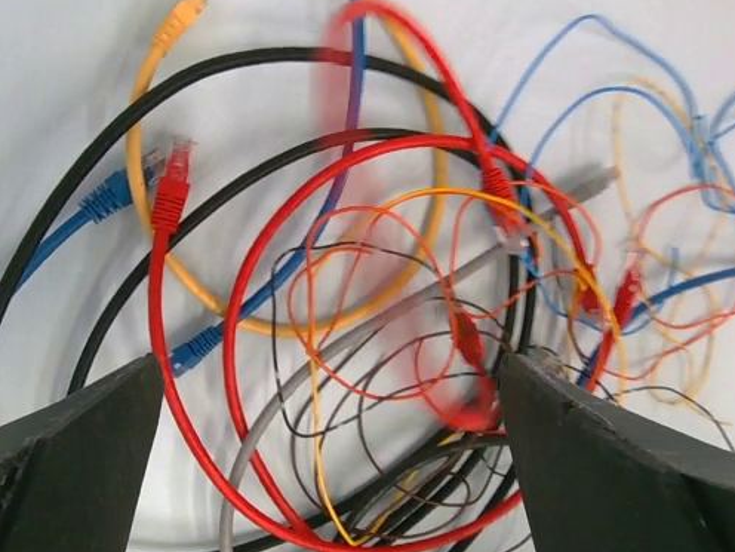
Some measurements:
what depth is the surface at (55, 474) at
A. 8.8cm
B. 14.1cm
A. 8.8cm

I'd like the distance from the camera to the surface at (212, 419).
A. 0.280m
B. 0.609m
A. 0.280m

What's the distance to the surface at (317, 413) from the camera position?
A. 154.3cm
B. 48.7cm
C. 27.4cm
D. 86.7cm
C. 27.4cm

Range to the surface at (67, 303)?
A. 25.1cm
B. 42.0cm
A. 25.1cm

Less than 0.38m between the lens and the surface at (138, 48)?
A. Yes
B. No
A. Yes

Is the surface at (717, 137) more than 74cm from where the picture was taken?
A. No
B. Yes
A. No

